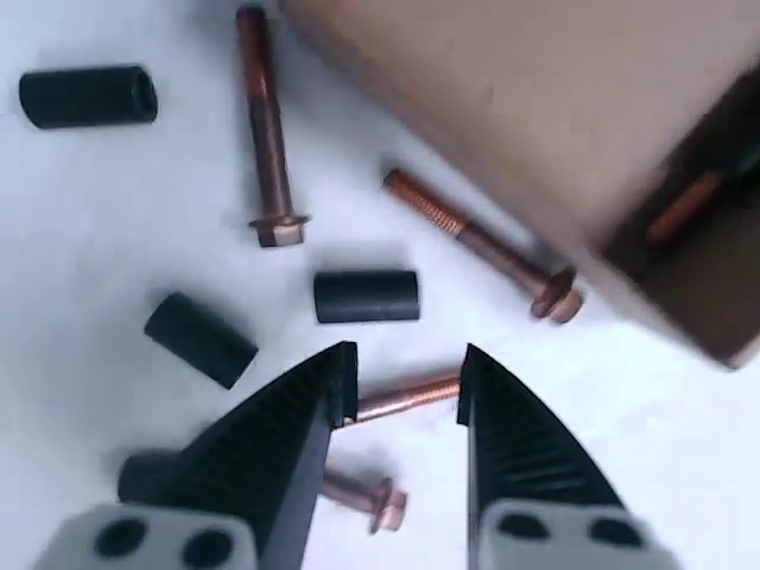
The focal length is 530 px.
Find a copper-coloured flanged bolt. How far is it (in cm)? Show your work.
Position in the image: (381, 501)
Edge pixels: (333, 500), (403, 508)
Apparent size = √((403 − 333)² + (508 − 500)²) = 70 px
Physical size ≈ 2.5 cm
Distance from the camera = focal length × physical size ÷ apparent size = 530 × 2.5 ÷ 70 = 18.9 cm
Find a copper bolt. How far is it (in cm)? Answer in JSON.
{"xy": [558, 302], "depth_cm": 16.5}
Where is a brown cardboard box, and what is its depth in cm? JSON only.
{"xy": [563, 103], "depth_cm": 17.0}
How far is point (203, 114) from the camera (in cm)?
16.9
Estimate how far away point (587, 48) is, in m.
0.167
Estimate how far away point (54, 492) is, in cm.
19.5
